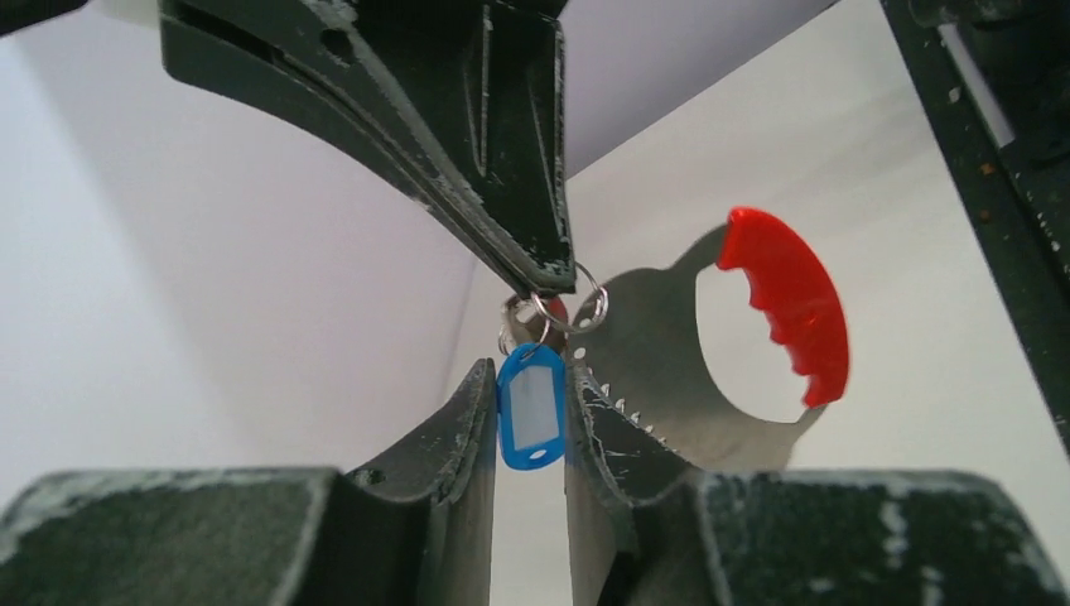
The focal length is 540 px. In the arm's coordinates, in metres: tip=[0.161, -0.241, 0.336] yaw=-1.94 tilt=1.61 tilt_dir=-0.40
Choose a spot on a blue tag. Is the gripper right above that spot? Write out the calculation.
Blue tag: pixel (533, 366)
Where the gripper would land: (946, 594)
Offset right in the image ≈ 0.010 m (measured parallel to the ground, though from here the point appears left of the landing spot)
Offset up in the image ≈ -0.008 m (measured parallel to the ground, though from here the point appears above the landing spot)
Image right, in the arm's axes = (cos(yaw), sin(yaw)) = (cos(-1.94), sin(-1.94)) = (-0.361, -0.933)
Image up, in the arm's axes = (-sin(yaw), cos(yaw)) = (0.933, -0.361)
Move = offset right · image right + offset up · image up = 0.010 · (-0.361, -0.933) + (-0.008) · (0.933, -0.361) = (-0.011, -0.006) m
Goal = tip + move = (0.161, -0.241) + (-0.011, -0.006) = (0.150, -0.247) m
Distance to move = √((-0.011)² + (-0.006)²) = 0.013 m
Lined up (within 0.02 m)? 0.013 < 0.02, so yes
